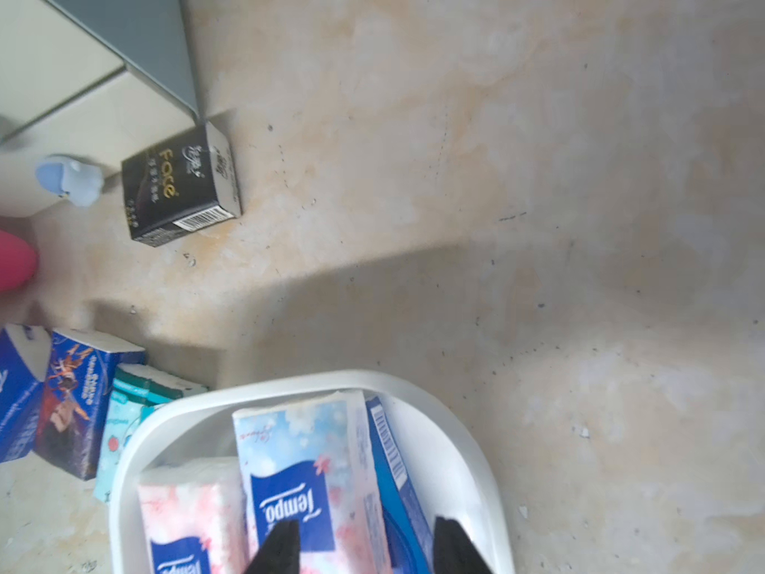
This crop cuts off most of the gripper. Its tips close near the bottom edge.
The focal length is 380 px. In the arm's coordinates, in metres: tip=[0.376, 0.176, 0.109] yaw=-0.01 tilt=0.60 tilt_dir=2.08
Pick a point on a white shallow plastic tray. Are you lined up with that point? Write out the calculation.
White shallow plastic tray: at (187, 431)
Going straight down, the gripper lands at: (411, 453)
Gap right in the picture ≈ -0.091 m
Gap up in the picture ≈ 0.011 m
Picture right, in the arm's axes = (cos(yaw), sin(yaw)) = (cos(-0.01), sin(-0.01)) = (1.000, -0.010)
Picture up, in the arm's axes = (-sin(yaw), cos(yaw)) = (0.010, 1.000)
Move = gap right × picture right + gap up × picture up = -0.091 × (1.000, -0.010) + 0.011 × (0.010, 1.000) = (-0.091, 0.012) m
New position = tip + move = (0.376, 0.176) + (-0.091, 0.012) = (0.285, 0.188) m
Distance to move = √((-0.091)² + 0.012²) = 0.092 m
Lined up (within 0.02 m)? 0.092 ≥ 0.02, so no
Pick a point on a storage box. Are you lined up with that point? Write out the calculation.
Storage box: at (179, 180)
Going straight down, the gripper lands at: (411, 453)
Gap right in the picture ≈ -0.124 m
Gap up in the picture ≈ 0.132 m
Picture right, in the arm's axes = (cos(yaw), sin(yaw)) = (cos(-0.01), sin(-0.01)) = (1.000, -0.010)
Picture up, in the arm's axes = (-sin(yaw), cos(yaw)) = (0.010, 1.000)
Move = gap right × picture right + gap up × picture up = -0.124 × (1.000, -0.010) + 0.132 × (0.010, 1.000) = (-0.123, 0.133) m
New position = tip + move = (0.376, 0.176) + (-0.123, 0.133) = (0.253, 0.309) m
Distance to move = √((-0.123)² + 0.133²) = 0.181 m
Lined up (within 0.02 m)? 0.181 ≥ 0.02, so no
